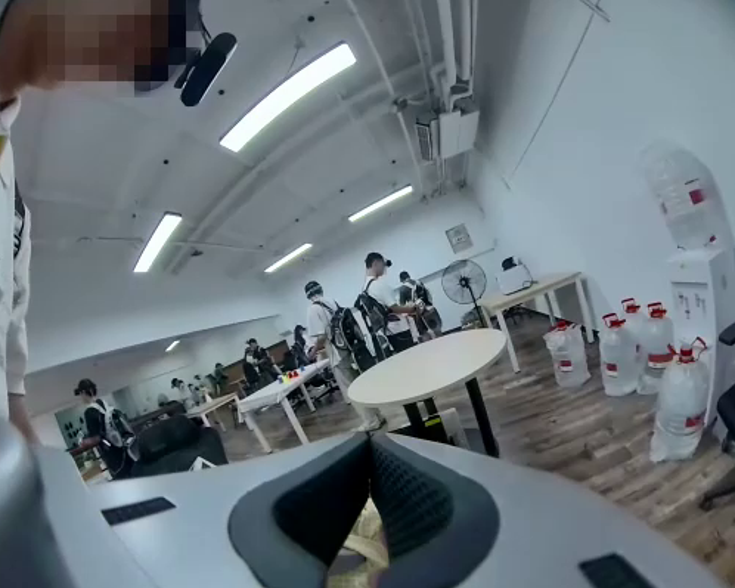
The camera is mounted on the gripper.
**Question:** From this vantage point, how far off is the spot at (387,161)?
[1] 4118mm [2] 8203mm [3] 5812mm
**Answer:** 1

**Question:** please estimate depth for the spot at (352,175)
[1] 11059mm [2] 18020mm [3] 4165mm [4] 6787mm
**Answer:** 3

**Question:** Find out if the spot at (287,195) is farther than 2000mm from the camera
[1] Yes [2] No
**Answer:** 1

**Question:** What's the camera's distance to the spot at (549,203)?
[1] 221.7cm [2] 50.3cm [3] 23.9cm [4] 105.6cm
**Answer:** 1

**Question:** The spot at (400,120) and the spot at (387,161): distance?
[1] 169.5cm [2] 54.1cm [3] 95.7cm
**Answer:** 1

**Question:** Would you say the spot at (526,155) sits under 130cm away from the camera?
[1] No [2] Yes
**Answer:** 1

